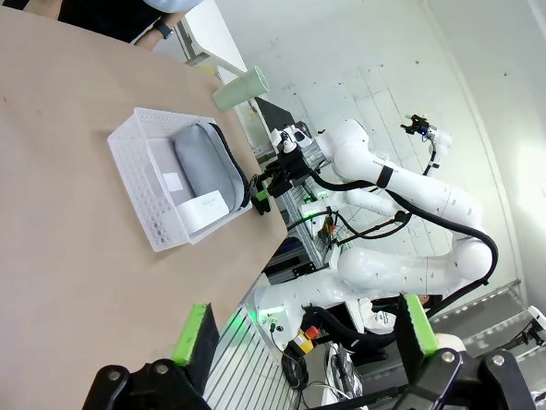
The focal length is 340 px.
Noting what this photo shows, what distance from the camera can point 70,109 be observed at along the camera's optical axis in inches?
16.05

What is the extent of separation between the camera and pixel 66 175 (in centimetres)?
37.1

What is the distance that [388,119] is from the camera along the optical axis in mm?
3187

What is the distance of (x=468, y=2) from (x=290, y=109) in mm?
2103

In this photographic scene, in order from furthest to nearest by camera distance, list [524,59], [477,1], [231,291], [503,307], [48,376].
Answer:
[503,307]
[477,1]
[524,59]
[231,291]
[48,376]

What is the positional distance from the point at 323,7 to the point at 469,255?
121.50 inches

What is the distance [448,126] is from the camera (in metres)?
3.035

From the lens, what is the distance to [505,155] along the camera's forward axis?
2694 mm

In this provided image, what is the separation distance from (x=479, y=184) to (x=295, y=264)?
2.199m

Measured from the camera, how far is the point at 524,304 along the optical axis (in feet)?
9.127

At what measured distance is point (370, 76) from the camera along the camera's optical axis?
315.3 cm

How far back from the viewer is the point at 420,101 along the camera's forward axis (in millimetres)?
3067

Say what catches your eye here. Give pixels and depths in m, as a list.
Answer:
- basket (141,194): 0.466 m

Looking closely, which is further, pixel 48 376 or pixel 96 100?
pixel 96 100

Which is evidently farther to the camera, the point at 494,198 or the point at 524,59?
the point at 494,198

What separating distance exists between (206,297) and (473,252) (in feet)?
2.005

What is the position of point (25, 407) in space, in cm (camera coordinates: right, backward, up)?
(-22.6, -20.1, -18.3)

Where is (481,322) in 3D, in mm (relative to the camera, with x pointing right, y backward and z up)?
(2154, -2848, -1225)
